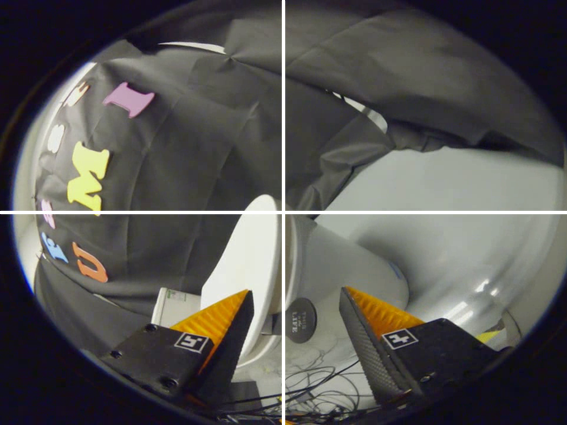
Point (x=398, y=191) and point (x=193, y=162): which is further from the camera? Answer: As for point (x=398, y=191) and point (x=193, y=162), the farther away is point (x=193, y=162).
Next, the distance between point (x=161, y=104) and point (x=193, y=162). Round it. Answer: The real-world distance between point (x=161, y=104) and point (x=193, y=162) is approximately 42 cm.
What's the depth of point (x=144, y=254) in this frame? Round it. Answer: The depth of point (x=144, y=254) is 89 cm.
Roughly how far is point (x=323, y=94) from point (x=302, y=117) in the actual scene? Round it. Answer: The Euclidean distance from point (x=323, y=94) to point (x=302, y=117) measures 17 cm.
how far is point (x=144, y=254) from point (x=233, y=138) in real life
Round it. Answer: The actual distance between point (x=233, y=138) and point (x=144, y=254) is close to 91 cm.
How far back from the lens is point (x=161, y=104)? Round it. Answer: Relative to the camera, point (x=161, y=104) sits at a depth of 62 cm.
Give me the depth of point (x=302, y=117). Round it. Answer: The estimated depth of point (x=302, y=117) from the camera is 79 cm.
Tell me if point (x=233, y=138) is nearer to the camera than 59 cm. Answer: no
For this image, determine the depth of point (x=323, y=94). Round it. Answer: From where the picture was taken, point (x=323, y=94) is about 70 cm away.
